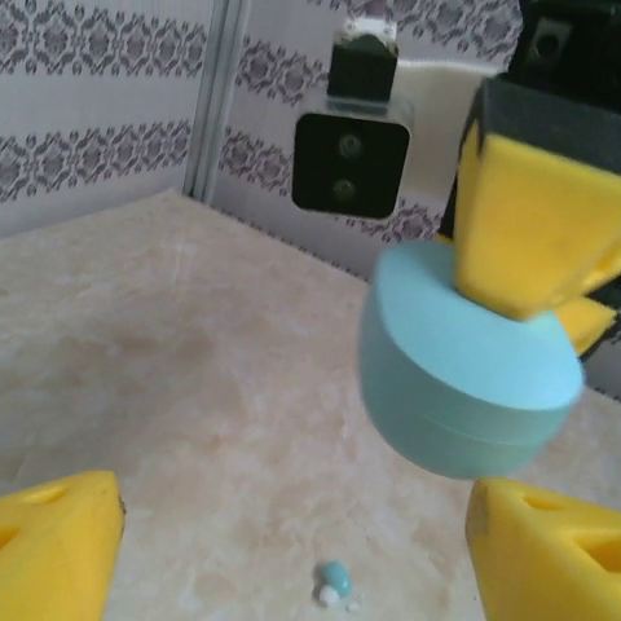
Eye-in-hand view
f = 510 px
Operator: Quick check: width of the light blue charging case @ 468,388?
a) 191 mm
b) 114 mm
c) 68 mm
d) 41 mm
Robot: d
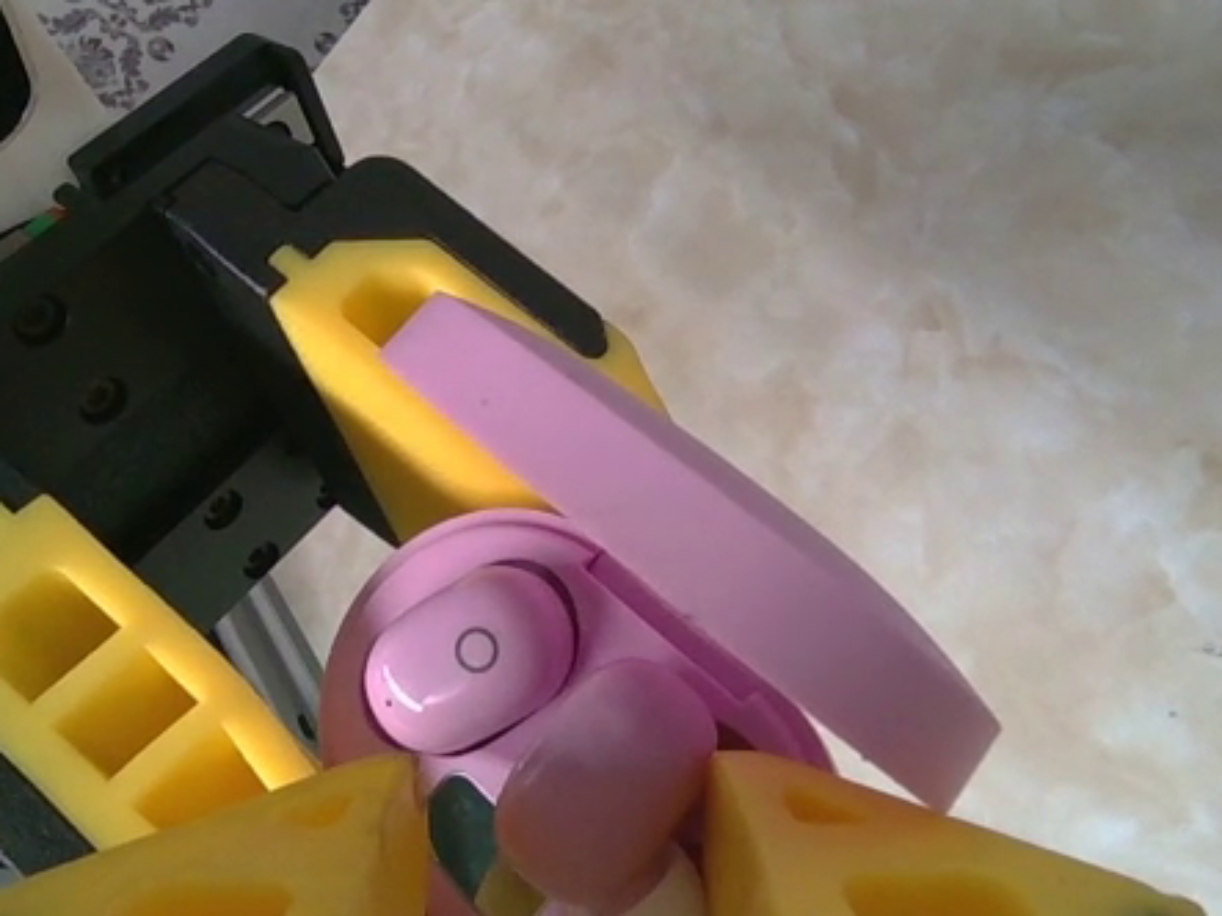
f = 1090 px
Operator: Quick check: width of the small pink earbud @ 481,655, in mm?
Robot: 14 mm
